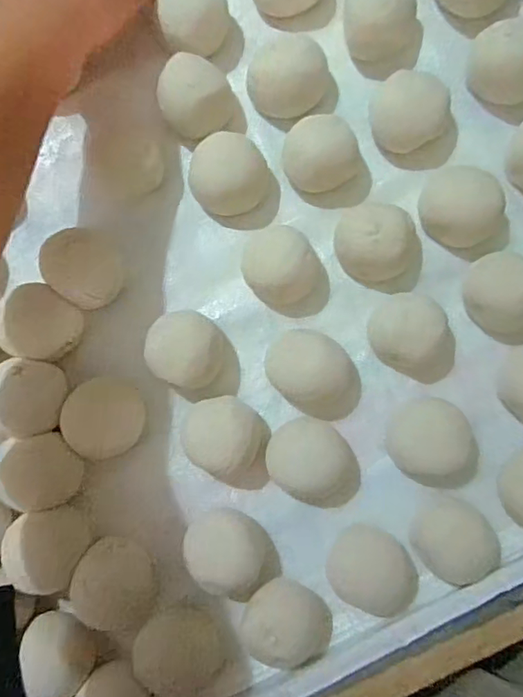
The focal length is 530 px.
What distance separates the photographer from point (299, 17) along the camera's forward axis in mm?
398

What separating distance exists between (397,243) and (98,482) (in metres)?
0.269

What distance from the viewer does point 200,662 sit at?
1.209 ft

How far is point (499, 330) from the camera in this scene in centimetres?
39.0

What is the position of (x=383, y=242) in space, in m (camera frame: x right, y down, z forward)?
(0.082, -0.072, 0.356)

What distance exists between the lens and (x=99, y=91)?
393mm

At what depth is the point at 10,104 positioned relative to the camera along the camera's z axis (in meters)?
0.269

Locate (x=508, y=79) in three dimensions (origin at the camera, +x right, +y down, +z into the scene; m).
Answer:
(0.180, -0.196, 0.383)

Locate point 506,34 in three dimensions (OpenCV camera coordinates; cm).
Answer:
(17.0, -21.9, 36.8)

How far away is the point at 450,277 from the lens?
1.283 ft

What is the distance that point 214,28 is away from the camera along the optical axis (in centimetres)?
38.7

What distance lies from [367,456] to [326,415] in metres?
0.048

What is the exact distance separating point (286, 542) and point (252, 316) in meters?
0.169

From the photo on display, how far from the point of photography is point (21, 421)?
0.352 m

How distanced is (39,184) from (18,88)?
0.135m

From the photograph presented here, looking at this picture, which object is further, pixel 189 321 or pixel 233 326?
pixel 233 326

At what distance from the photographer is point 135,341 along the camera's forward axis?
0.385 meters

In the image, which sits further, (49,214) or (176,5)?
(49,214)

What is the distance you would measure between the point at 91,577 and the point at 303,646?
0.495 feet

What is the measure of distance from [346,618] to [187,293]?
263 millimetres
